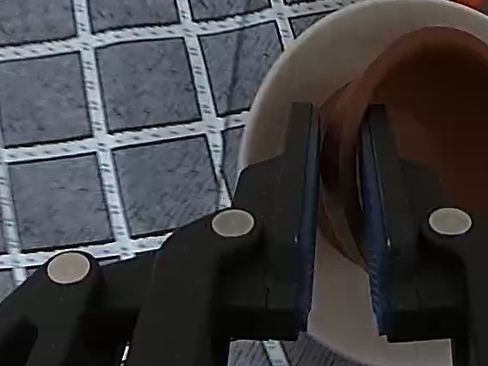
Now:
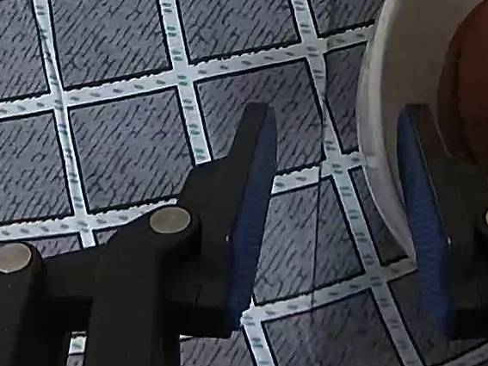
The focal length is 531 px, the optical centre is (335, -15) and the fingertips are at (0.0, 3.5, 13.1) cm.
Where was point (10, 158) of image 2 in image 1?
out of view
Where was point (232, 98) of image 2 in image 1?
[143, 164]
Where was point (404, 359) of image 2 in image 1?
out of view
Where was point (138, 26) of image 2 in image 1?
[66, 98]
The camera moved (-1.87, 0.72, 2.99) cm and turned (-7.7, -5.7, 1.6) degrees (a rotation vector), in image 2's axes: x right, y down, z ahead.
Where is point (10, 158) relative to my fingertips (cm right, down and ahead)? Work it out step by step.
Same point in image 1: out of view, so can't triangulate
Depth by eye ≈ 13.9 cm
Right of the camera ≈ -10.3 cm
Down from the camera ≈ 5.5 cm
Offset = (right, down, depth) − fingertips = (-10.3, 5.5, 13.9) − (0.0, 3.5, 13.1) = (-10.3, 2.0, 0.8) cm
Between the fingers? no
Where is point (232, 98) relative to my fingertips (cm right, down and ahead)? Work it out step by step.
Same point in image 1: (143, 164)
Lens distortion: too large to triangulate
Depth by eye ≈ 15.9 cm
Right of the camera ≈ -3.2 cm
Down from the camera ≈ 3.5 cm
Offset = (right, down, depth) − fingertips = (-3.2, 3.5, 15.9) − (0.0, 3.5, 13.1) = (-3.2, 0.0, 2.8) cm
Between the fingers? no
